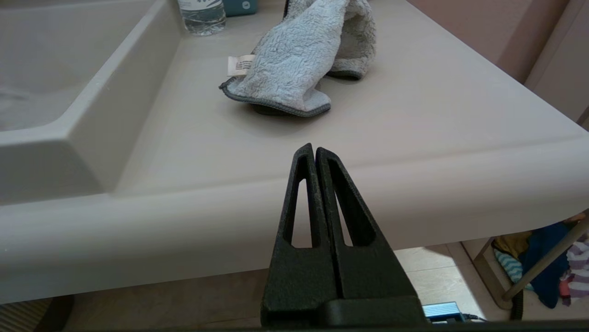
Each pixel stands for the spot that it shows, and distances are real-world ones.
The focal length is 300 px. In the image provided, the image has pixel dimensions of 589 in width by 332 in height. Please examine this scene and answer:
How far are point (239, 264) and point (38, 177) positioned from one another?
0.507 ft

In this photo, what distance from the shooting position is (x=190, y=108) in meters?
0.302

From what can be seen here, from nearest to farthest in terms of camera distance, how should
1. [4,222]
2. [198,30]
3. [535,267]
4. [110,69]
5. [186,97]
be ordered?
1. [4,222]
2. [110,69]
3. [186,97]
4. [198,30]
5. [535,267]

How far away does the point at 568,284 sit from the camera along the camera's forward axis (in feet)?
2.828

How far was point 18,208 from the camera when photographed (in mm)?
210

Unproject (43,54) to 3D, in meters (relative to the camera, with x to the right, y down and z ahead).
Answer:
(-0.388, -0.173, 0.448)

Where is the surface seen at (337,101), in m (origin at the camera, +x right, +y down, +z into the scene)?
(0.041, -0.065, 0.295)

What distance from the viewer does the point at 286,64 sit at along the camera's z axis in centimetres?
24.9

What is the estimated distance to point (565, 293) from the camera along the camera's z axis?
34.07 inches

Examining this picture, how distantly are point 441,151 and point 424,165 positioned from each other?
0.084 feet

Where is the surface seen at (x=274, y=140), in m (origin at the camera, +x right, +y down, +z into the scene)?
(-0.019, -0.023, 0.256)

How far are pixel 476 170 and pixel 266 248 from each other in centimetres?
16.7

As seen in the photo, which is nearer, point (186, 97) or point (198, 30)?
point (186, 97)

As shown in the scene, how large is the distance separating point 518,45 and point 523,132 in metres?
0.570

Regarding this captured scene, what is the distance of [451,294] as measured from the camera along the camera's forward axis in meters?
0.925

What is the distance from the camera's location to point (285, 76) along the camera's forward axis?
24.8 centimetres

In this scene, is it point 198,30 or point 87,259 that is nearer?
point 87,259

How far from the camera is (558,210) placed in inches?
9.46

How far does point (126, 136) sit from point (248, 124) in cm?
10.5

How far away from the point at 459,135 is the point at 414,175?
6.6cm

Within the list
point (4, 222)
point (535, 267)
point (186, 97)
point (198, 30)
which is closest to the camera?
point (4, 222)

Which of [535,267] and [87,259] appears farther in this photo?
[535,267]

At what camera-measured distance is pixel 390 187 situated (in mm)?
214
